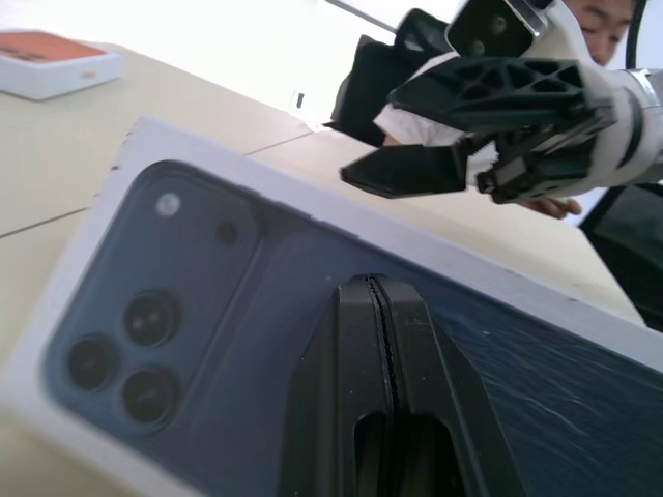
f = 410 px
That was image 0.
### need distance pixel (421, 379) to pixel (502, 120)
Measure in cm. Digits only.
12.2

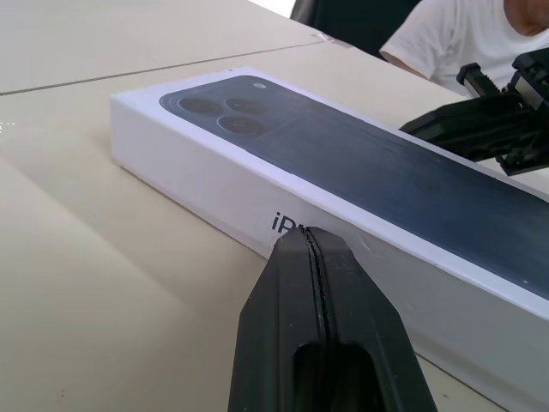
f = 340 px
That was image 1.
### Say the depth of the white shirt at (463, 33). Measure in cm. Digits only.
83.5

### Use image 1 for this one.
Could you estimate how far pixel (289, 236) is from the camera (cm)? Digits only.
9.0

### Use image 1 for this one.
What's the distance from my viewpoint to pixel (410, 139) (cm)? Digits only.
16.5

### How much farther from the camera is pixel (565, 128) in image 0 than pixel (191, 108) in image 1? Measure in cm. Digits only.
3.4

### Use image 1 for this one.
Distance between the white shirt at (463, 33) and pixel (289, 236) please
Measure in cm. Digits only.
98.5

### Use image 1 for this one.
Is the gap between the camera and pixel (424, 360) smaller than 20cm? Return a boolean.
true

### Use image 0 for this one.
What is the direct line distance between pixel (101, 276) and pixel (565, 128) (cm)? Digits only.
17.9

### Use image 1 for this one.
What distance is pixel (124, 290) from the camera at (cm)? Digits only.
9.7

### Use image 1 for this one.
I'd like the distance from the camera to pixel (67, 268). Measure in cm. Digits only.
9.7

